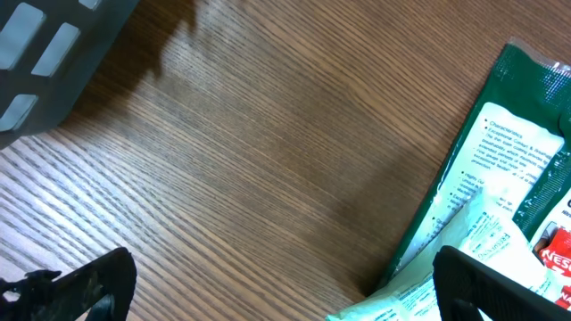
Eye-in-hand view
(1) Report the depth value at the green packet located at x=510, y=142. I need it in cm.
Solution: 18 cm
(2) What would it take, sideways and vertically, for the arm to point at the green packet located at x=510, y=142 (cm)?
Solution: right 14 cm, up 1 cm
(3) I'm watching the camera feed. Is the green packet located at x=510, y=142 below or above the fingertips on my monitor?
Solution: above
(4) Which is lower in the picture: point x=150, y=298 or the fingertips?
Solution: point x=150, y=298
